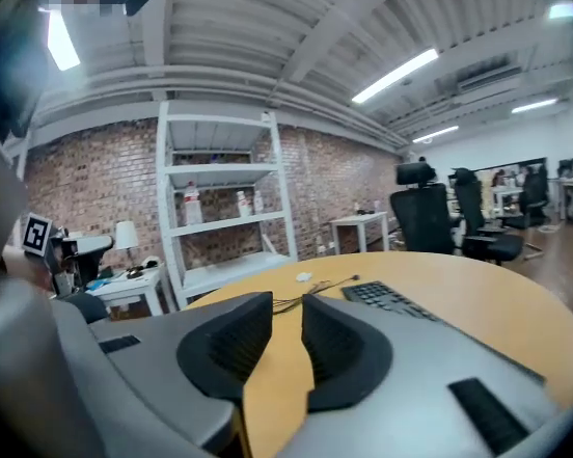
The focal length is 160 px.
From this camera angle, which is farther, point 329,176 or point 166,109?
point 329,176

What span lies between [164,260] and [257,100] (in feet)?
7.550

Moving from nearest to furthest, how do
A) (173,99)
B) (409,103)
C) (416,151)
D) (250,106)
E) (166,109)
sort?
(166,109), (173,99), (250,106), (409,103), (416,151)

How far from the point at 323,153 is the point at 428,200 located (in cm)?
186.0

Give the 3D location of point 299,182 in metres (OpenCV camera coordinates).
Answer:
(0.180, -0.655, 2.131)

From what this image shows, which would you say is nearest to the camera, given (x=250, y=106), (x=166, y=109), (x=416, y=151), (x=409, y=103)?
(x=166, y=109)

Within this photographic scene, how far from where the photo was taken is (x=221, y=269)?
1.362m

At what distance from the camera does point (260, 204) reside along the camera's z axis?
138.0 centimetres

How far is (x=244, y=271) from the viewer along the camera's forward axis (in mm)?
1213

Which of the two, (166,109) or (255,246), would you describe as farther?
(255,246)

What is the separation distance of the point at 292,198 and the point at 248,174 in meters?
0.863

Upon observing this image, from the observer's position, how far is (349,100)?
212.6 cm

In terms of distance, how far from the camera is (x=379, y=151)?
10.744 feet

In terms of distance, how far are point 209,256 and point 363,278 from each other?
1.570 m

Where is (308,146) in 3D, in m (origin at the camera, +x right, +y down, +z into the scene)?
(0.337, -1.257, 2.203)

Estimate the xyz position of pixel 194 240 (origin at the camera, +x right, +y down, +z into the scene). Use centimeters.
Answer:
(-96.1, 12.8, 152.4)

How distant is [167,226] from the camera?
0.883 meters

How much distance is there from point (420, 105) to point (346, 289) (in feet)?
13.943

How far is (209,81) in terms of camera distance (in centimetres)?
114.6

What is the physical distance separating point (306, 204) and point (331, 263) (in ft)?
5.245

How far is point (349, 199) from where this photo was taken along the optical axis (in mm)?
2662

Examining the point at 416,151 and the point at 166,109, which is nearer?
the point at 166,109

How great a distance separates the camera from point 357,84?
179.7cm
